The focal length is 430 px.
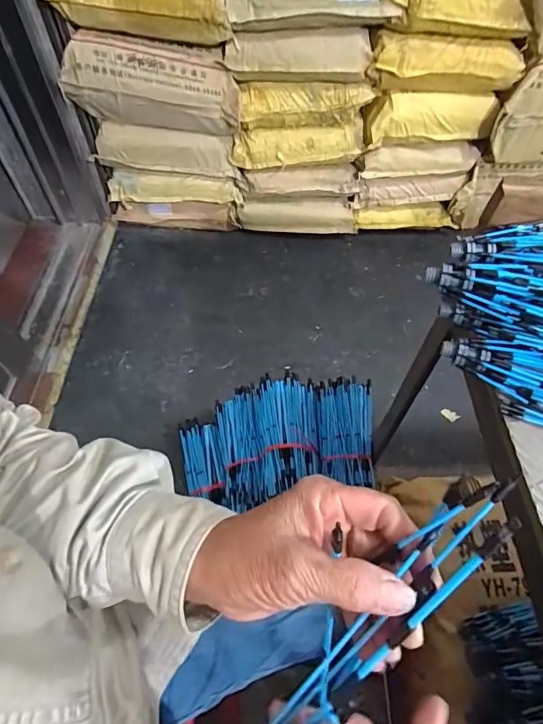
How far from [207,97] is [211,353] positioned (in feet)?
2.367

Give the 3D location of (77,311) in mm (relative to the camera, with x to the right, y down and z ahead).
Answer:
(-559, -155, 1283)

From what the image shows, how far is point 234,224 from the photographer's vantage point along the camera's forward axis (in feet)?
4.756

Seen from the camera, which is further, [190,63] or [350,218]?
[350,218]

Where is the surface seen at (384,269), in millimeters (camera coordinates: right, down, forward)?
(400, -331, 1439)

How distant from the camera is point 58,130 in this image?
3.997ft

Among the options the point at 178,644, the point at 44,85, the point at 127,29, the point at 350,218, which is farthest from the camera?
the point at 350,218

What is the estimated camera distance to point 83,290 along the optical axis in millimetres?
1336

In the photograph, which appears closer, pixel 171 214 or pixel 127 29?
pixel 127 29

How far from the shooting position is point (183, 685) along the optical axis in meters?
0.435

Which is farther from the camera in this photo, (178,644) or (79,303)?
(79,303)

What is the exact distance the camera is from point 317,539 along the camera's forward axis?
0.761 ft

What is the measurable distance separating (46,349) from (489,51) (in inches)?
56.90

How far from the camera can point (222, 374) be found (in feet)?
3.978

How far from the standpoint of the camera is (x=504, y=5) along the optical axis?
0.910 m

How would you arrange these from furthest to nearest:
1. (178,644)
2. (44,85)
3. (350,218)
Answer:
(350,218)
(44,85)
(178,644)

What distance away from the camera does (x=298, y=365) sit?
4.083ft

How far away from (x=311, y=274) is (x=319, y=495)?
1.202 metres

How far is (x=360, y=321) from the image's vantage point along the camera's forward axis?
1.295 meters

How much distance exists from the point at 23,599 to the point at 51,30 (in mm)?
1273

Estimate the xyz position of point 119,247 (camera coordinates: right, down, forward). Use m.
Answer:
(-0.497, -0.386, 1.421)

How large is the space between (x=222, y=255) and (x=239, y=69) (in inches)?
21.33

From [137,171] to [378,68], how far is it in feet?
2.505
